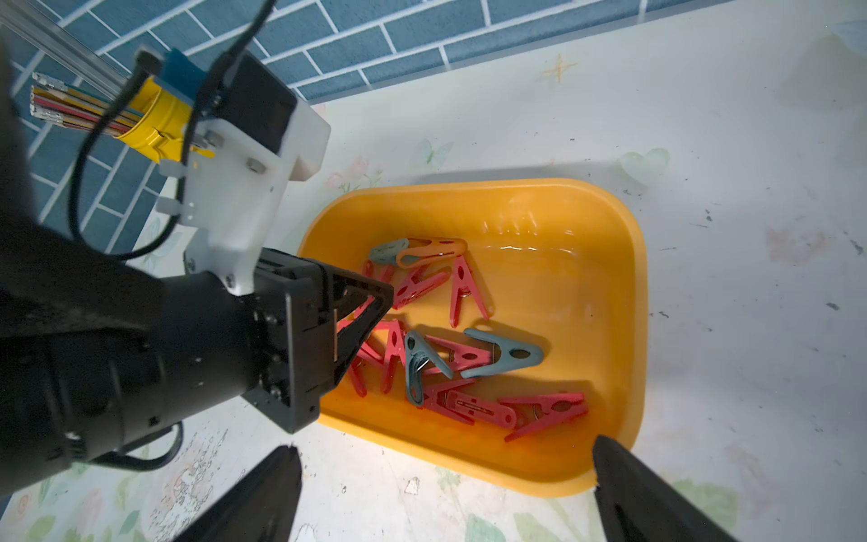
How far ahead of your fingertips is the red peg at (413,287), counting only the way the gripper faces (metres)? approx. 0.180 metres
Please report the left/right offset of the red clothespin at (567,401) from the gripper. I need it in metres. 0.085 metres to the right
Is the gripper going to be short of the red clothespin at (567,401) even after moving 0.06 metres in the direction it points? Reply YES or NO. YES
